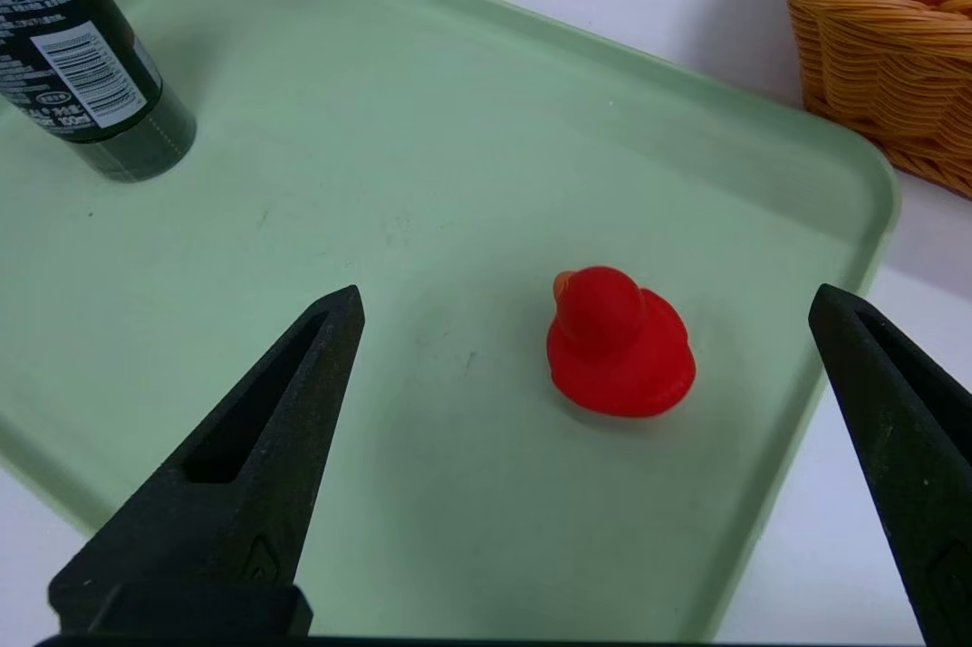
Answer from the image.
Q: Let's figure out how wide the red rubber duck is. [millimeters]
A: 46
